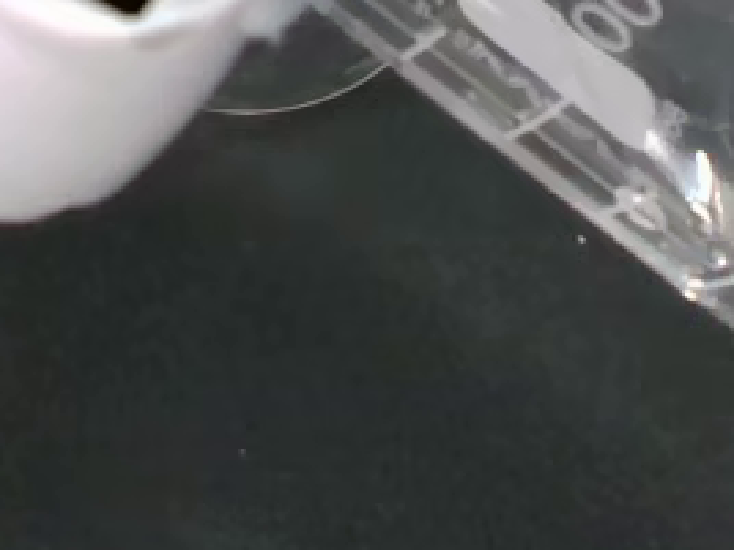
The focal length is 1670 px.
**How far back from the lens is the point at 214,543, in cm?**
23.2 centimeters, roughly.

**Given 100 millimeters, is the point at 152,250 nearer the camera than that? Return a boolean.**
False

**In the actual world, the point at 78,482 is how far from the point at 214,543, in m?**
Looks like 0.021 meters.

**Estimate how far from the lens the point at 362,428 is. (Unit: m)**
Looks like 0.234 meters.

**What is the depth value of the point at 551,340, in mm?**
The camera is 234 millimeters from the point at 551,340.

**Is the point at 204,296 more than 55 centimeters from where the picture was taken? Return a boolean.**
False

